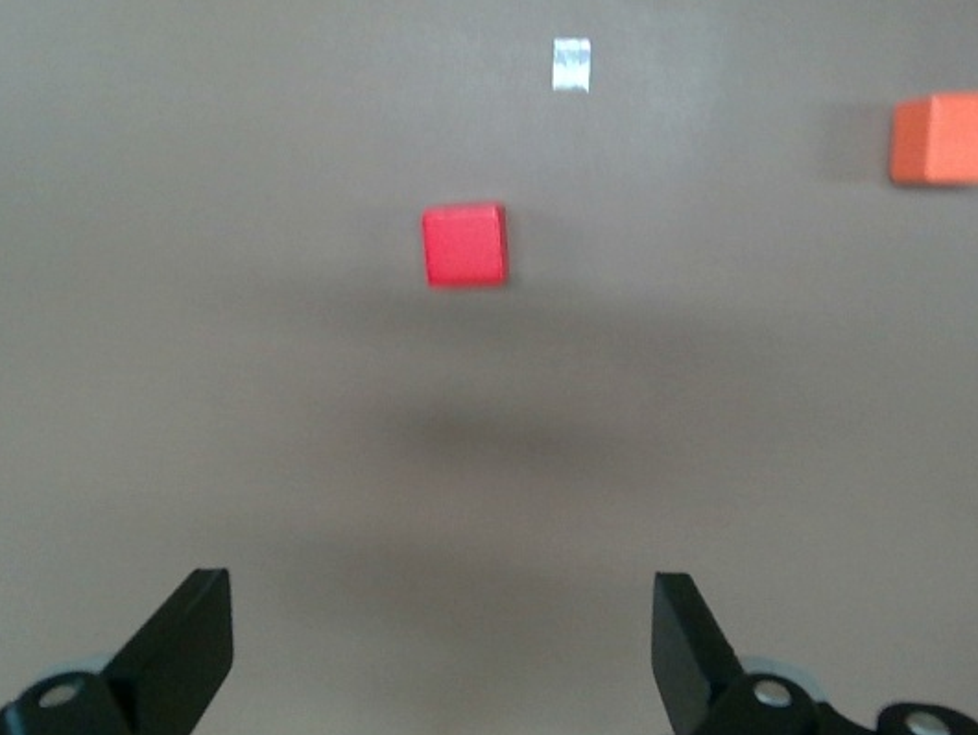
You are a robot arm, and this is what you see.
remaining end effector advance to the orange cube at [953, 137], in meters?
about 0.263 meters

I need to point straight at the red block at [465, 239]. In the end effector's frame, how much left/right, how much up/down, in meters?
left by 0.005 meters, then up by 0.085 meters

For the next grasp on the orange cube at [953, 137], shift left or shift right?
right

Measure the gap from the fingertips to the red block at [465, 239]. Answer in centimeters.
about 30.7 centimeters

